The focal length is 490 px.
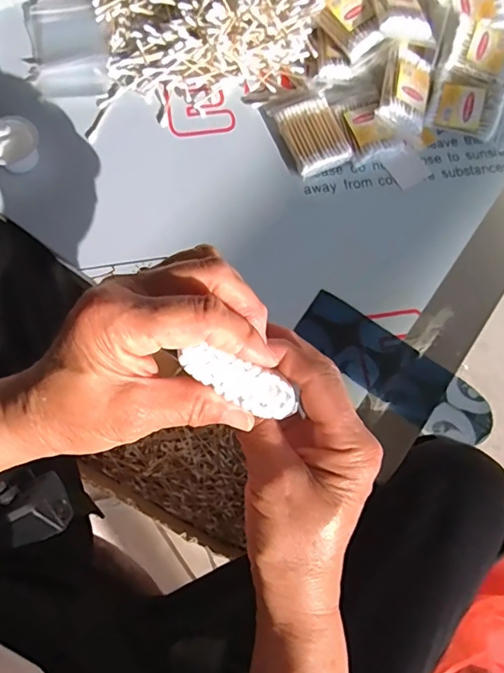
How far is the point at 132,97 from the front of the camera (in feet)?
1.71

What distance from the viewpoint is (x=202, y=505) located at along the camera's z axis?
2.657 ft

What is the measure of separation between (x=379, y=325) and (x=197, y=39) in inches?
13.59

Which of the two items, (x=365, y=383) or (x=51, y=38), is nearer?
(x=365, y=383)

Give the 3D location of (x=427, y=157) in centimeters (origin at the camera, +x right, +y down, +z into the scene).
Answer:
(18.5, -18.8, 51.8)

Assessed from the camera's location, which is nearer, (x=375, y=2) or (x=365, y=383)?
(x=365, y=383)

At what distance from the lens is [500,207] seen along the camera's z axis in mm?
504

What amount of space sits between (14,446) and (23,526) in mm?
63

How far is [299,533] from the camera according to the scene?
0.22m

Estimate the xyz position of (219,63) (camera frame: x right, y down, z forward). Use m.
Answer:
(-0.034, -0.288, 0.520)

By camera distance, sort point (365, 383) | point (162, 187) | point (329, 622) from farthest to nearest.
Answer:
point (162, 187) > point (365, 383) > point (329, 622)

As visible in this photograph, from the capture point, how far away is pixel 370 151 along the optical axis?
1.646 feet

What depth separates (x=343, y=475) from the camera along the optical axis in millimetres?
227

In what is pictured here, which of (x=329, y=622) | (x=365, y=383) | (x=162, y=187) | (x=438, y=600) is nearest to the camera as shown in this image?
(x=329, y=622)

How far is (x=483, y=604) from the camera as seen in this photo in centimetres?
61.2

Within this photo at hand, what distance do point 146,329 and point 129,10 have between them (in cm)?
50.9

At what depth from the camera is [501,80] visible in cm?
51.5

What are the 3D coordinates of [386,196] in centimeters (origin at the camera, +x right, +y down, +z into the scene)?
(13.9, -14.4, 50.7)

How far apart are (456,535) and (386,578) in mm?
65

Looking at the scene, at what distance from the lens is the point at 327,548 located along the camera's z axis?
225 millimetres

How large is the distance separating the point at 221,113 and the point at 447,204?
25.5 cm

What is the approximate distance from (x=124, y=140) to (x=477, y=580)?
512 mm
